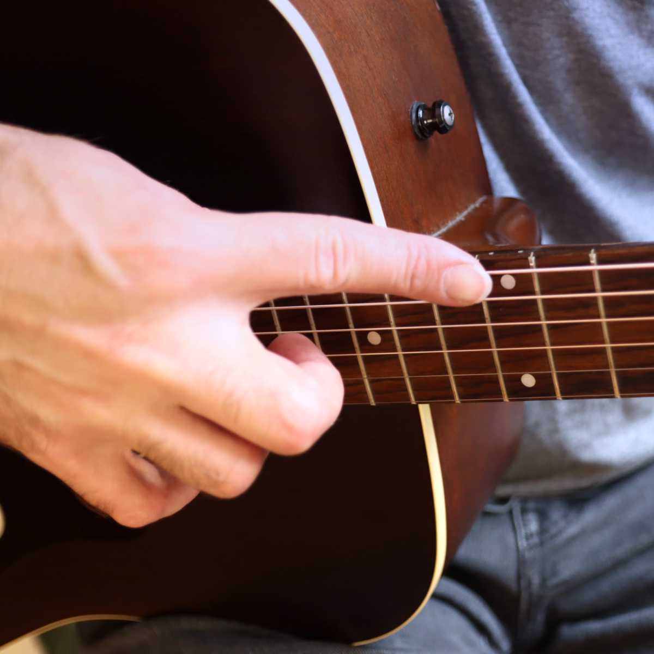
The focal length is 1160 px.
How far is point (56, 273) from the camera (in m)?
0.393
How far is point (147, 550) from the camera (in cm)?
55.0
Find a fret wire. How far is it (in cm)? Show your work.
Location: (545, 326)
Edge pixels: (530, 254), (559, 398)
Span in the image = √((559 - 530)² + (398 - 254)²) = 147 px
Physical span ≈ 5.3 cm
Depth = focal length × physical span / span in the image = 1160 × 5.3 / 147 = 41.8 cm
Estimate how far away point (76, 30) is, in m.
0.491
